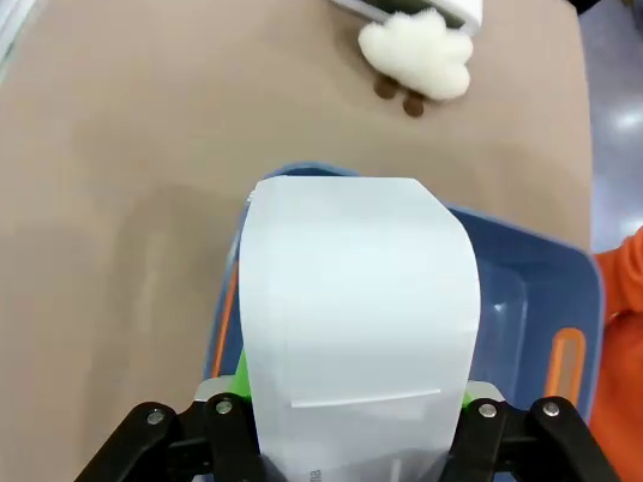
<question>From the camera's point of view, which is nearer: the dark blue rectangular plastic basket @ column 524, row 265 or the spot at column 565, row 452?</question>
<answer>the spot at column 565, row 452</answer>
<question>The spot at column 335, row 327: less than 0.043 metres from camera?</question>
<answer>no</answer>
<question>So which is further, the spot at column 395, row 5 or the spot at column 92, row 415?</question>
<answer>the spot at column 395, row 5</answer>
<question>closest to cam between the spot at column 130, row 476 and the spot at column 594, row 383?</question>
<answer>the spot at column 130, row 476</answer>
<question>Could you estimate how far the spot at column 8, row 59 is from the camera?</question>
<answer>approximately 0.273 metres</answer>
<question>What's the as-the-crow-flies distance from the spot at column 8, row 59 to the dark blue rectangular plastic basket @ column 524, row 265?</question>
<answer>approximately 0.471 metres</answer>
